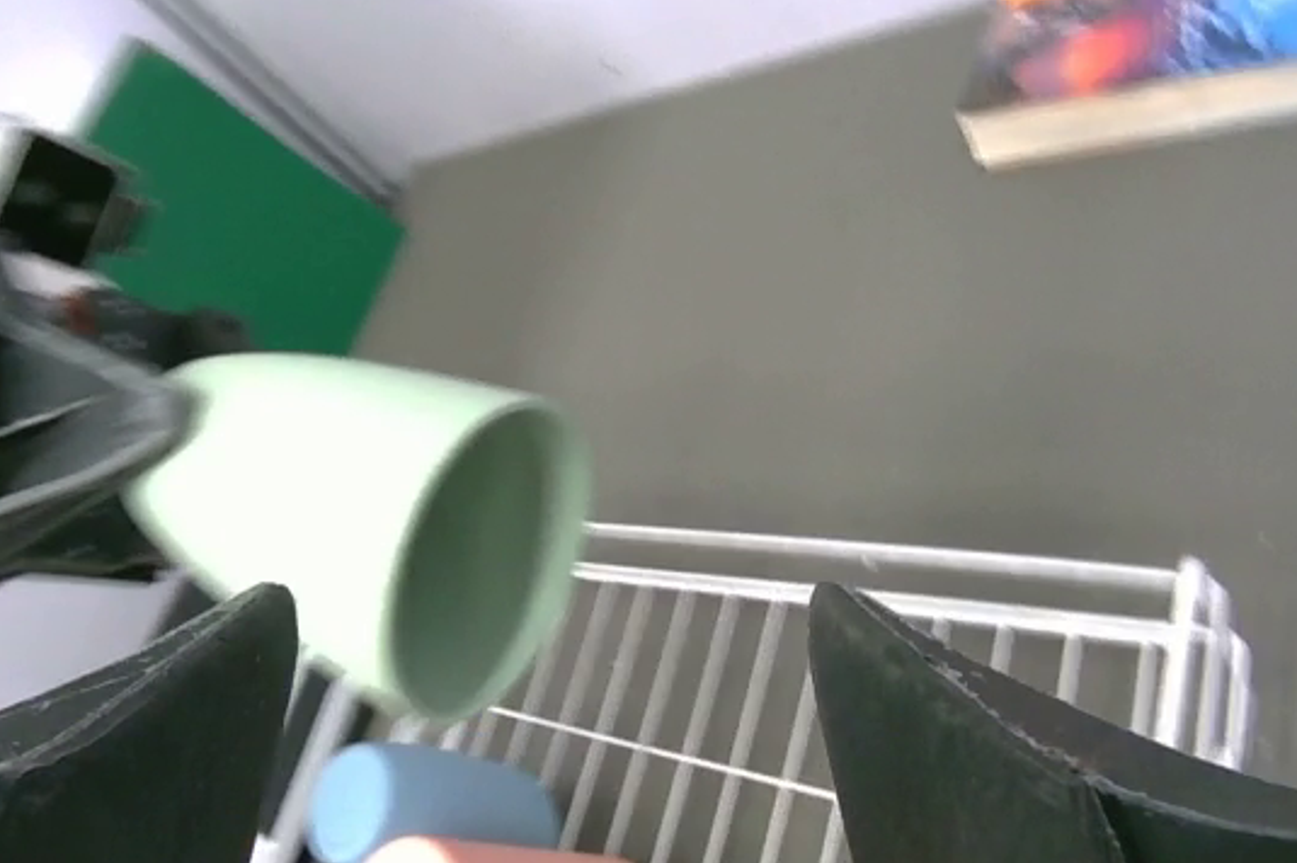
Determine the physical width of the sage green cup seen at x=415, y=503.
About 6.8cm.
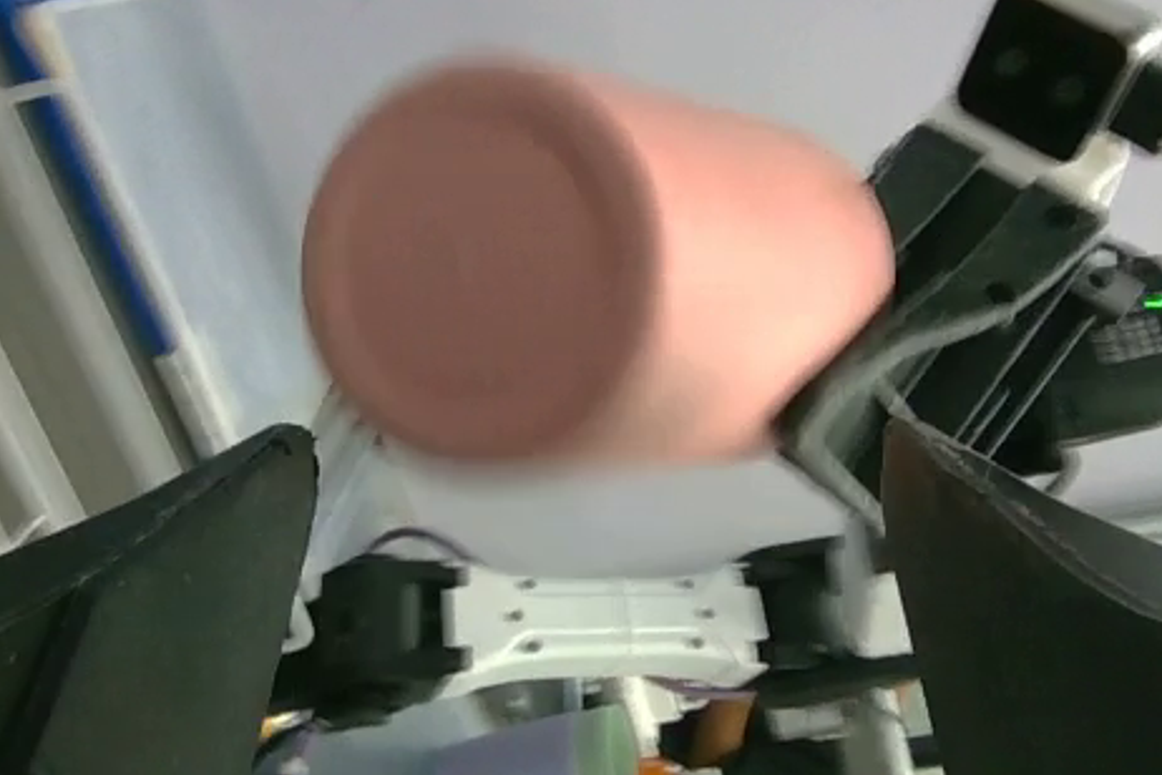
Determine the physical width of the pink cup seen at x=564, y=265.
About 5.7cm.
